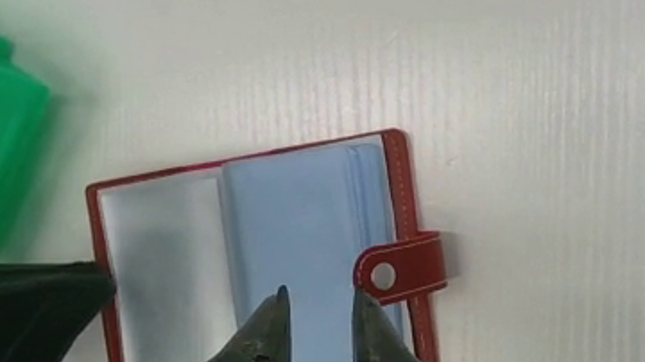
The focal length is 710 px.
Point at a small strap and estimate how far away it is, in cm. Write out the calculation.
Position in the image: (398, 271)
Edges: (393, 245), (409, 298)
Size in the image = sqrt((409 - 393)^2 + (298 - 245)^2) = 55 px
Actual size ≈ 2.0 cm
Distance from the camera = focal length * actual size / size in the image = 710 * 2.0 / 55 = 25.8 cm
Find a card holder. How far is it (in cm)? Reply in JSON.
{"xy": [197, 241], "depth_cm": 31.8}
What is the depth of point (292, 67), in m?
0.297
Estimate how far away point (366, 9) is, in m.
0.284
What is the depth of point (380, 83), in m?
0.283
